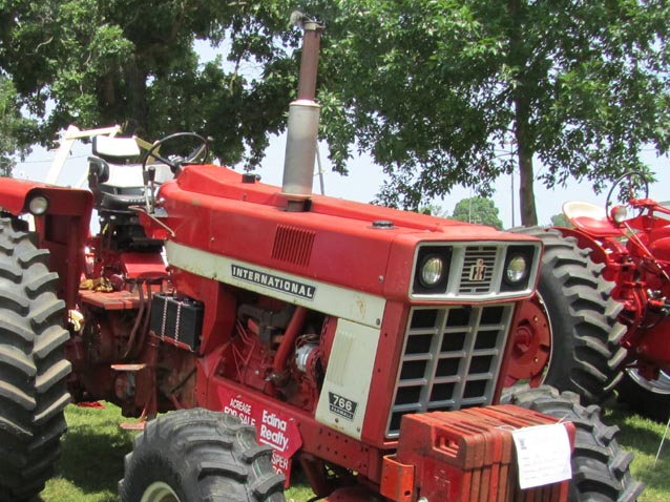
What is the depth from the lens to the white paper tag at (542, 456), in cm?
349.8
